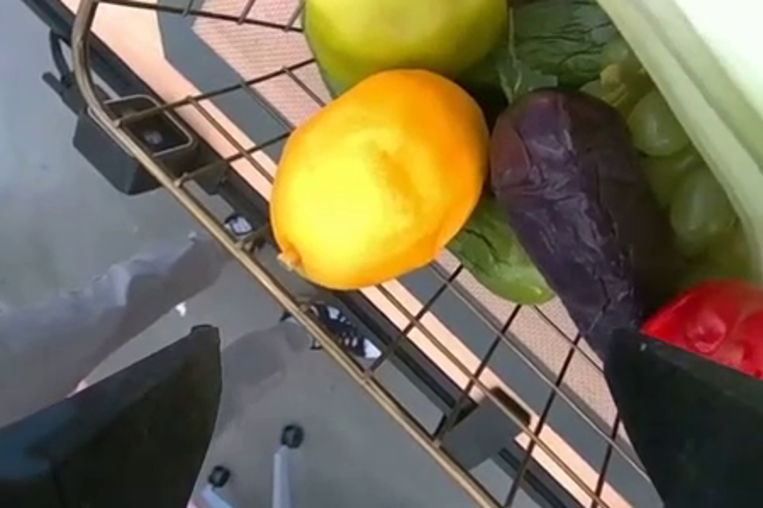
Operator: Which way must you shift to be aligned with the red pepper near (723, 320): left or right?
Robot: right
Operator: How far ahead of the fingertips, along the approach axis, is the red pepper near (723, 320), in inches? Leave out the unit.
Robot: 0.7
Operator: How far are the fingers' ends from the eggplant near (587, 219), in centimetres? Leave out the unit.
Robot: 6.2
